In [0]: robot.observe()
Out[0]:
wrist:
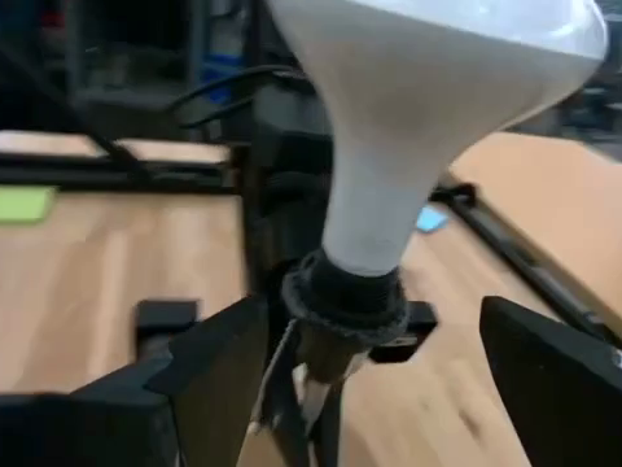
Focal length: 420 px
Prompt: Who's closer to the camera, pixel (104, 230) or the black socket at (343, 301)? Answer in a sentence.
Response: Between the black socket at (343, 301) and pixel (104, 230), the nearer to the camera turns out to be the black socket at (343, 301).

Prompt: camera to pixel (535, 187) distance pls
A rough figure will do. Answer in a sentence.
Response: Along the camera's viewing axis, pixel (535, 187) is 872 millimetres out.

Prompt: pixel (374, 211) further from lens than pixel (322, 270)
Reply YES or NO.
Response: NO.

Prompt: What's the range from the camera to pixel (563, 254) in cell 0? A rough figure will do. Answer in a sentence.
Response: Pixel (563, 254) in cell 0 sits 647 millimetres from the camera.

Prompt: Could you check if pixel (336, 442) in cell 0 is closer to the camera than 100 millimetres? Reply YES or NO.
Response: NO.

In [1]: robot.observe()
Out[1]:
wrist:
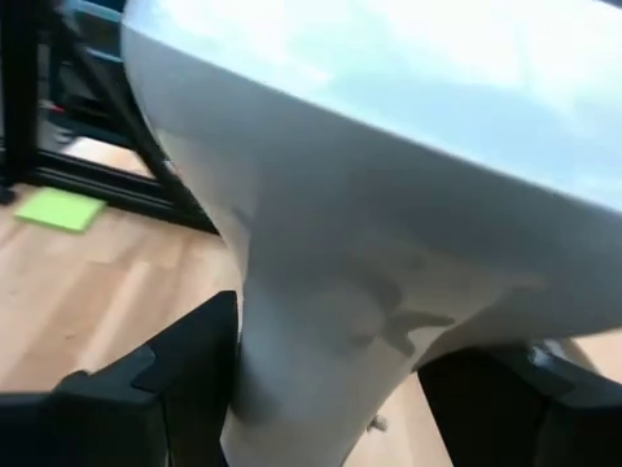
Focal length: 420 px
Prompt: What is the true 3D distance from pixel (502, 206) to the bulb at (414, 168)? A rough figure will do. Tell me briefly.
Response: Straight-line distance, pixel (502, 206) to the bulb at (414, 168): 13 millimetres.

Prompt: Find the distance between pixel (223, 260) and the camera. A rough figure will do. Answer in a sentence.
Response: Measured from the camera, pixel (223, 260) is 521 millimetres away.

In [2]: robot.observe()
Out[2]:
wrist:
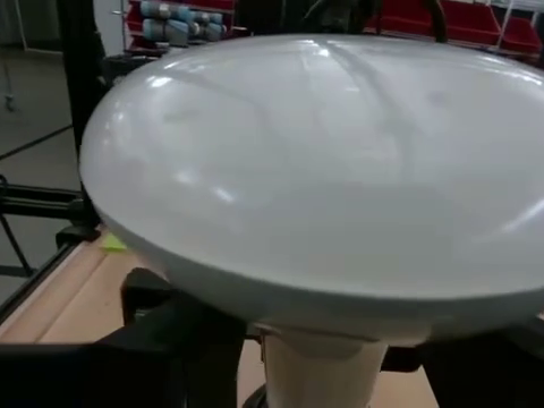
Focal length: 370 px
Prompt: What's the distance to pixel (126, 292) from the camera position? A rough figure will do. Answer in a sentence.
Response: The camera's distance to pixel (126, 292) comes out to 219 millimetres.

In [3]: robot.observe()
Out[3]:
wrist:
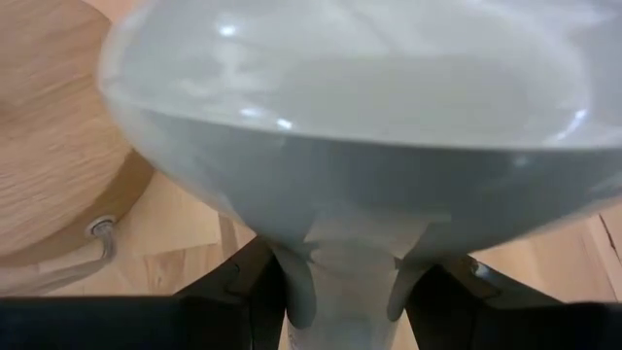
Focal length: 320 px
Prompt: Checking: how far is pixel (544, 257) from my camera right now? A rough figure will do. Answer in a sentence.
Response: The camera's distance to pixel (544, 257) comes out to 184 millimetres.

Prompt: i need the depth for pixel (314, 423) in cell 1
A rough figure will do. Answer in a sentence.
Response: Pixel (314, 423) in cell 1 appears at a camera distance of 86 millimetres.

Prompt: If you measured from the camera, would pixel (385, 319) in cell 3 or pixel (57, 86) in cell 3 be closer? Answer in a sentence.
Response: In the comparison between pixel (385, 319) in cell 3 and pixel (57, 86) in cell 3, the closer to the camera is pixel (385, 319) in cell 3.

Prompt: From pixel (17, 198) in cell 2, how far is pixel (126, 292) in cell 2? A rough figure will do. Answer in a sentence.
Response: The distance from pixel (17, 198) in cell 2 to pixel (126, 292) in cell 2 is 550 millimetres.

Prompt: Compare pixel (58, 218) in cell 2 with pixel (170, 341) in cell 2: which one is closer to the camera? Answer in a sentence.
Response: Checking pixel (58, 218) in cell 2 against pixel (170, 341) in cell 2, the one with less depth is pixel (170, 341) in cell 2.

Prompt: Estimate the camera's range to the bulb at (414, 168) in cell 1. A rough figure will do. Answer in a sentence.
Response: Measured from the camera, the bulb at (414, 168) in cell 1 is 55 millimetres away.

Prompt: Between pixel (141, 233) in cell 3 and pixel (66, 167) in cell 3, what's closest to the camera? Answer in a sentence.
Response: For pixel (141, 233) in cell 3 versus pixel (66, 167) in cell 3, closer to the camera is pixel (66, 167) in cell 3.

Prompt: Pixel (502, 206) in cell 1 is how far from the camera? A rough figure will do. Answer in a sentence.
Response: Along the camera's viewing axis, pixel (502, 206) in cell 1 is 56 millimetres out.

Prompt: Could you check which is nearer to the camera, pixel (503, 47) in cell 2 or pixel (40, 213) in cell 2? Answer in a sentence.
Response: Between pixel (503, 47) in cell 2 and pixel (40, 213) in cell 2, the one closer to the camera is pixel (40, 213) in cell 2.

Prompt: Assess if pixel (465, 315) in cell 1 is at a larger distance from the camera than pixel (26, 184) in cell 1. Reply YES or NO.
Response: NO.

